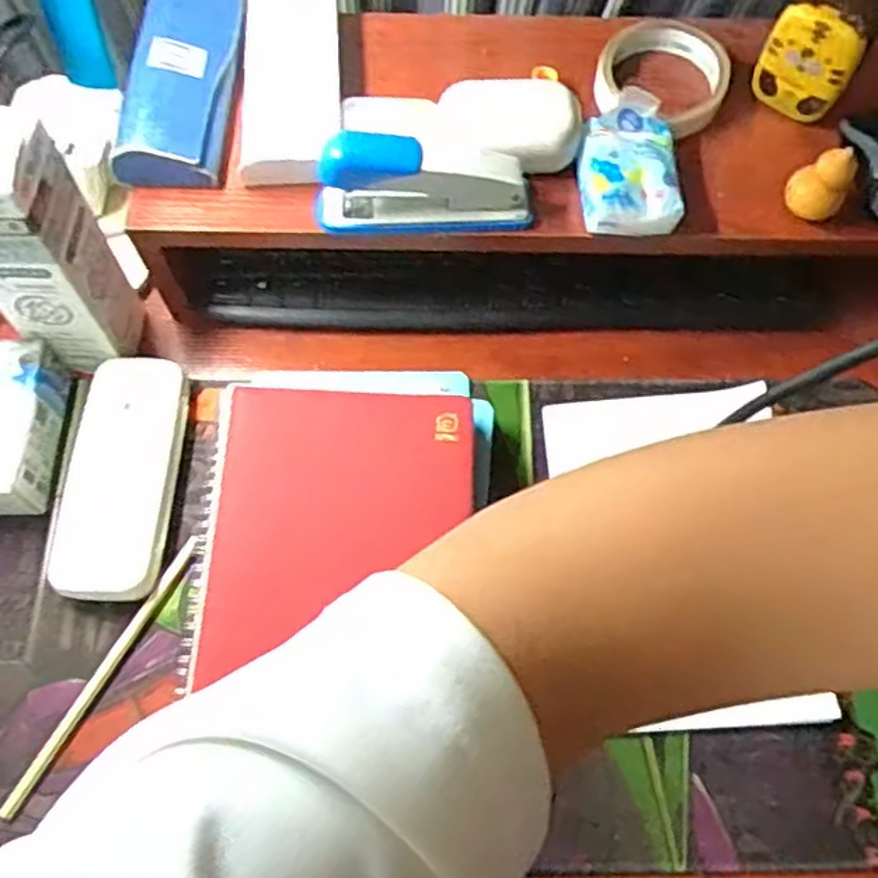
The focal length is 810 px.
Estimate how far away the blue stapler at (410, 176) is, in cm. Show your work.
Edges: (319, 182), (527, 182)
Real span ≈ 12.4 cm
Span in pixels = 527 - 319 = 208 px
Depth = focal length · real span / span in pixels = 810 · 12.4 / 208 = 48.3 cm
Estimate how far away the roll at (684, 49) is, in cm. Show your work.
Edges: (600, 53), (725, 97)
Real span ≈ 8.7 cm
Span in pixels = √((725 - 600)² + (97 - 53)²) = 133 px
Depth = focal length · real span / span in pixels = 810 · 8.7 / 133 = 53.0 cm
